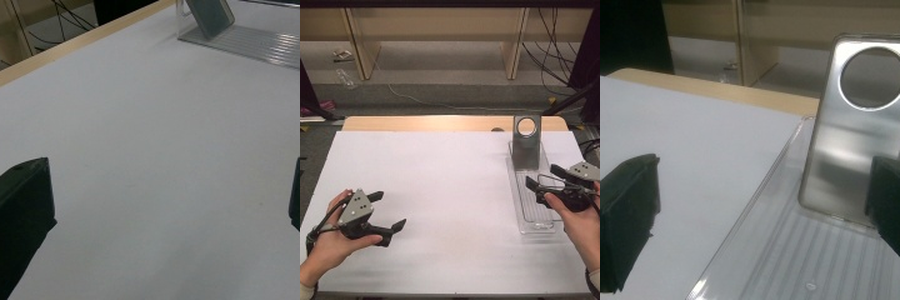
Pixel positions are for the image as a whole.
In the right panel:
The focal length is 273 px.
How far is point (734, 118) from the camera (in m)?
0.42
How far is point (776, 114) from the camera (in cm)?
41.6
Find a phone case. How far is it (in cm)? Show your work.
Pixel: (865, 125)
Opposite edges: (842, 217), (885, 36)
Apparent span = sqrt((885 - 842)**2 + (217 - 36)**2) = 186 px
Physical span ~ 16.4 cm
Depth = focal length * physical span / apparent span = 273 * 16.4 / 186 = 24.1 cm
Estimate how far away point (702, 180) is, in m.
0.31
